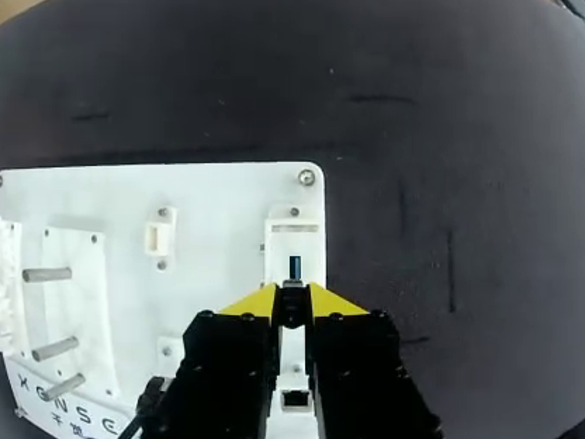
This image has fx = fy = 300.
Compute the depth of the point at (339,72) in camera coordinates. I need it in m.
0.182 m

Tell me the distance from the camera to the point at (521,318). I need it in m.
0.169 m

What's the range from the camera to the point at (439,287)? I need it in m.
0.172 m

distance camera the point at (225,148)
I need it in m.
0.179 m

Estimate the camera's range to the point at (71,180). I need it in m.
0.169 m

